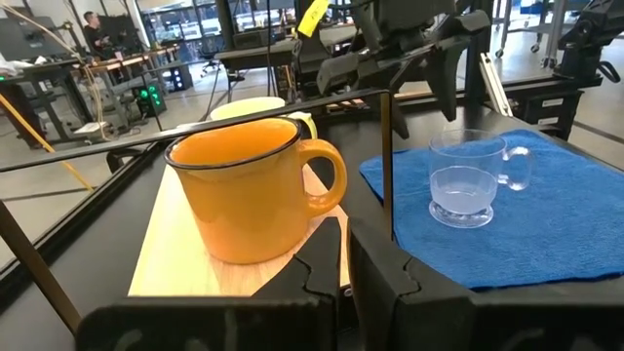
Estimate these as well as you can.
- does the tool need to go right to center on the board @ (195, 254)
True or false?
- false
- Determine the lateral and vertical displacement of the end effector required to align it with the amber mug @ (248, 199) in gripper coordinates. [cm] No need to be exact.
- 6 cm to the left, 4 cm down
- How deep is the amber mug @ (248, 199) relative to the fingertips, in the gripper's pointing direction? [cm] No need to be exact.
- 11 cm
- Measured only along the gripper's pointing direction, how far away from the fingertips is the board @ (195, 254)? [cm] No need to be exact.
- 14 cm
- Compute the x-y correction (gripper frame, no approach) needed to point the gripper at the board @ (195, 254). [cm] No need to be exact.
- 12 cm to the left, 10 cm down
